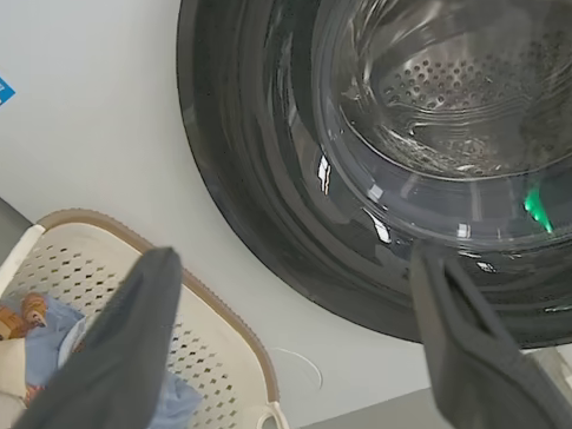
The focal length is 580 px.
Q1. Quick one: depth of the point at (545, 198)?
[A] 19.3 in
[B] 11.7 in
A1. A

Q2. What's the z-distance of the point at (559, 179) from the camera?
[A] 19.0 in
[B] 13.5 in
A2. A

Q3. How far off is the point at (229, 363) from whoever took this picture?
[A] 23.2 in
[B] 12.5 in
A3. A

